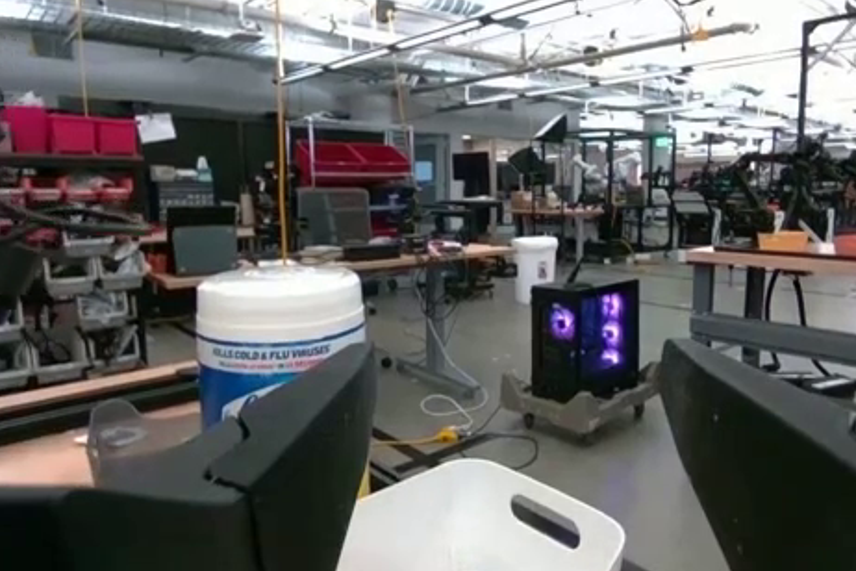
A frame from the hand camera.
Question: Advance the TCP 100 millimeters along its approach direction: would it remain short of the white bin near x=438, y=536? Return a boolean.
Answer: true

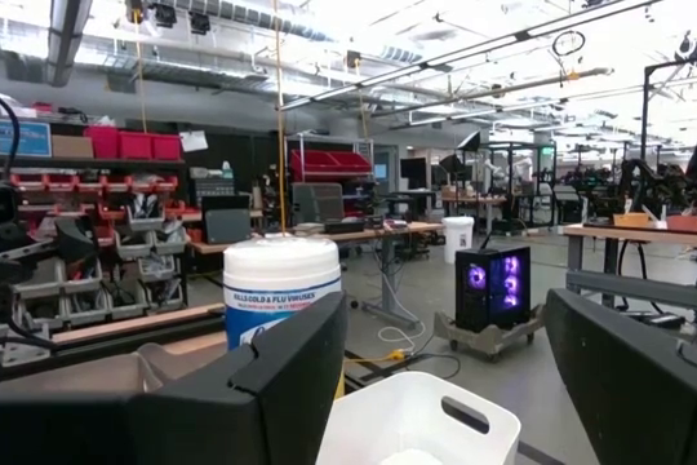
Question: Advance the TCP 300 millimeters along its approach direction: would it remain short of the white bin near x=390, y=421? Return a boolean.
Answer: false

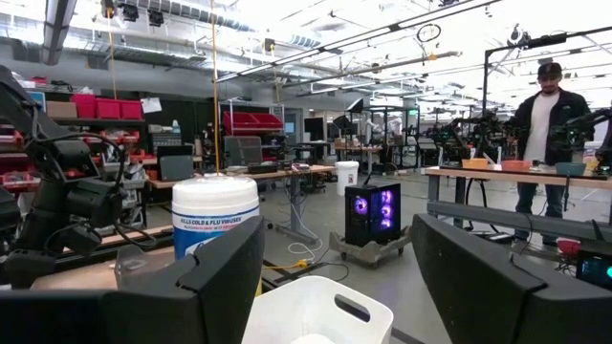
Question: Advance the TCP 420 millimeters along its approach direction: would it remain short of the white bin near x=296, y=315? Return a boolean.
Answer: false

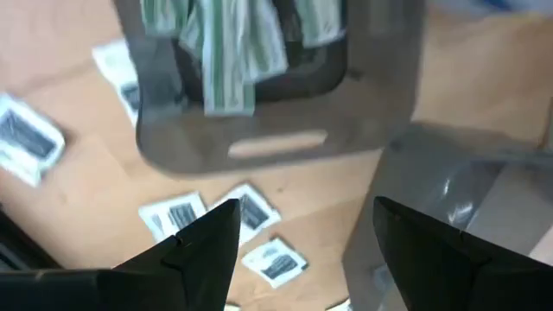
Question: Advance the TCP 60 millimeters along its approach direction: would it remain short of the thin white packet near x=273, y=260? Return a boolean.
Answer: true

